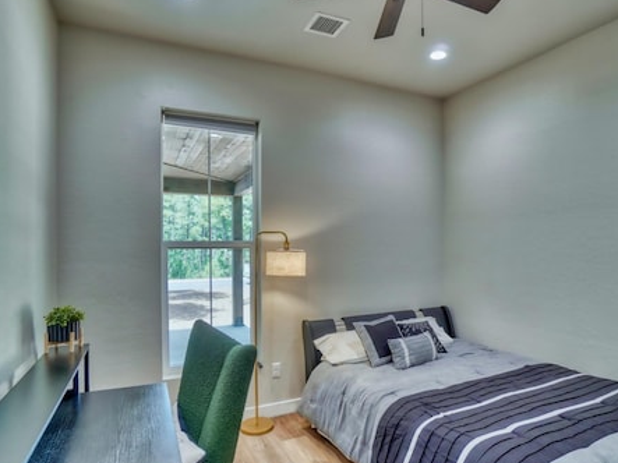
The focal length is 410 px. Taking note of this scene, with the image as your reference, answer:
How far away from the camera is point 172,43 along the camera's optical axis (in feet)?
10.7

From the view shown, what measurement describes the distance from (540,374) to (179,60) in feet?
11.5

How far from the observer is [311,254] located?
3.60m

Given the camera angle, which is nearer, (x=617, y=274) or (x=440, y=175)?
(x=617, y=274)

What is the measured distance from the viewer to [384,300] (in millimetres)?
3876

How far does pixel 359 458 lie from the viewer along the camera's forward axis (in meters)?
2.46

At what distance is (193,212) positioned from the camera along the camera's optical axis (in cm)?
340

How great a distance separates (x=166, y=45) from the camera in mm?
3251

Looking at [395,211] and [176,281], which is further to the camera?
[395,211]

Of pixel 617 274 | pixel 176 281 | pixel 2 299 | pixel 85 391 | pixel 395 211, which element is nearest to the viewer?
pixel 2 299

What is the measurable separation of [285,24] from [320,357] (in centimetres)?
253

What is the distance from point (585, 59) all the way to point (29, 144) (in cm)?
359

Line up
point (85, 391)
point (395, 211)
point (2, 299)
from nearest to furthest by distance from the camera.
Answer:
1. point (2, 299)
2. point (85, 391)
3. point (395, 211)

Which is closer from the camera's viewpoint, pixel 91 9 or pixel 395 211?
pixel 91 9

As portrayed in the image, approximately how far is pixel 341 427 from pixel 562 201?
7.72 ft

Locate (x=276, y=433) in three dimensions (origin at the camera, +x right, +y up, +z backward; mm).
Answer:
(-237, -1557, -3154)

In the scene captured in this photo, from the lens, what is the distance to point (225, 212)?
11.5ft

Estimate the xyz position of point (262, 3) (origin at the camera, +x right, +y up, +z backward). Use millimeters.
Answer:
(-278, 1437, -2687)

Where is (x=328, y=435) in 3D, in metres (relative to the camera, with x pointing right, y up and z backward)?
(0.14, -1.43, -2.83)

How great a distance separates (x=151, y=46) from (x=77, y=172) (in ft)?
3.53

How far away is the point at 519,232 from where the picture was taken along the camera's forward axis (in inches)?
133

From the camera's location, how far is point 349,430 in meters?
2.62

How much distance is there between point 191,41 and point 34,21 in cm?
110
